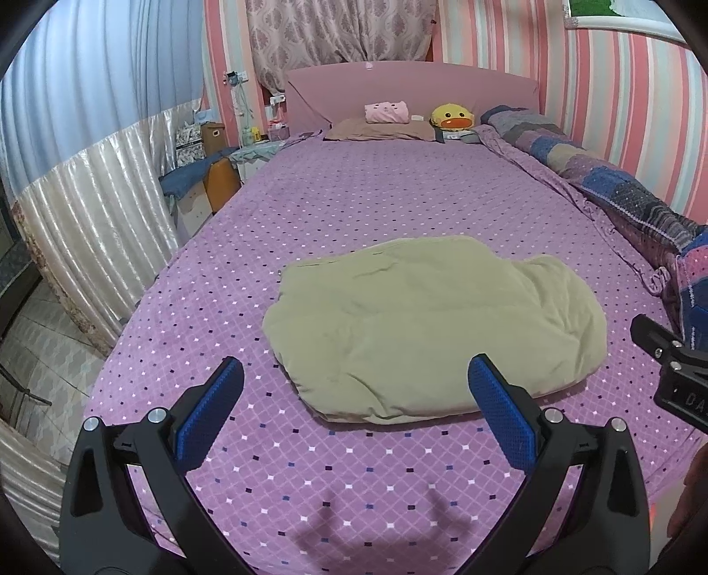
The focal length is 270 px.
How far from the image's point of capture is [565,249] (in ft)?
2.00

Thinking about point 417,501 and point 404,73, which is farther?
point 404,73

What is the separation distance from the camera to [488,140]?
4.474 ft

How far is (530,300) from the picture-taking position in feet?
1.13

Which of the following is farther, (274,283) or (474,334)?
(274,283)

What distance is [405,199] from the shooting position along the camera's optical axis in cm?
85.2

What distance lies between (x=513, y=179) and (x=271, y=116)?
1.85 meters

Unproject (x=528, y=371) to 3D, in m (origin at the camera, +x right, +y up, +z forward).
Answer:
(0.242, -0.118, 0.305)

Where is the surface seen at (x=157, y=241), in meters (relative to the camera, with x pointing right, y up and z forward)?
(-1.194, 0.276, 1.347)

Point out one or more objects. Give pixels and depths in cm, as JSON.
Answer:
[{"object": "purple patterned bed", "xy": [363, 195], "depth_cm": 89.0}, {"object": "beige folded garment", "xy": [436, 327], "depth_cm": 36.7}]

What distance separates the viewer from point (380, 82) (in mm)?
1530

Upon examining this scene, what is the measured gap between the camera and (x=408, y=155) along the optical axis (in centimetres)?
122.9

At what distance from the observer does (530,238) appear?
25.96 inches

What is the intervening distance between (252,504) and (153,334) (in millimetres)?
424

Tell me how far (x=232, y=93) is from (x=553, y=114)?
99.54 inches

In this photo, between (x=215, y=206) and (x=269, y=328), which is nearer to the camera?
(x=269, y=328)

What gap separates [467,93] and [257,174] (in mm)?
1579

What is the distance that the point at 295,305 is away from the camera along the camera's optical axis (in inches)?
15.43
